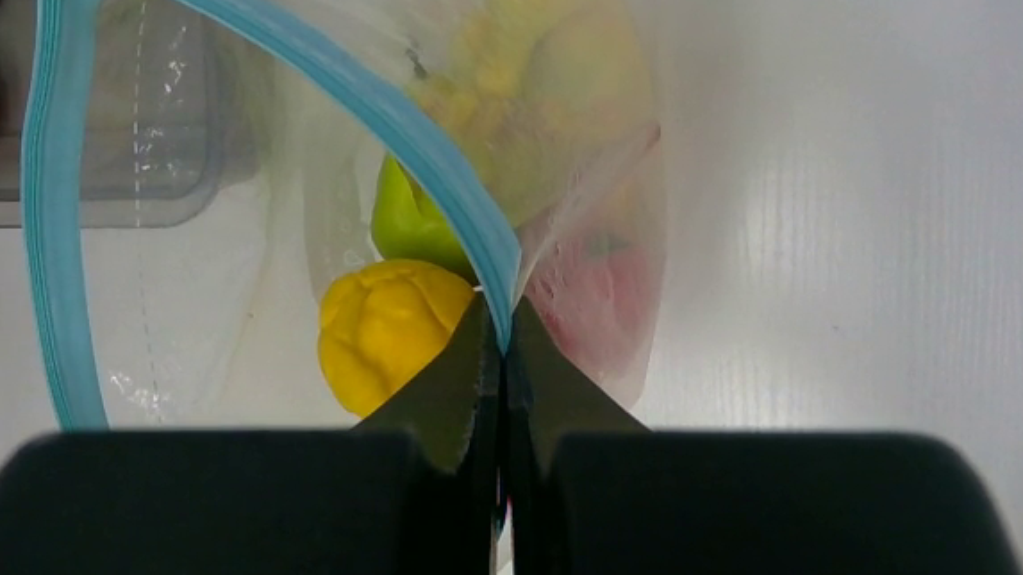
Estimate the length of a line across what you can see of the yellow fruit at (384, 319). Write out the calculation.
Actual size: about 5.5 cm
Edge pixels: (325, 373), (442, 268)
Size in pixels = sqrt((442 - 325)^2 + (373 - 268)^2) = 157 px
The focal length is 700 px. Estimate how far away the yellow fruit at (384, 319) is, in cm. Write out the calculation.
Depth = focal length * actual size / size in pixels = 700 * 5.5 / 157 = 24.5 cm
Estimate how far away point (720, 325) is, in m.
0.360
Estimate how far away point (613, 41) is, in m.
0.352
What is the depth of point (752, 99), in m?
0.347
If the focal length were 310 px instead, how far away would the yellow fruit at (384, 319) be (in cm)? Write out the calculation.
Depth = focal length * actual size / size in pixels = 310 * 5.5 / 157 = 10.9 cm
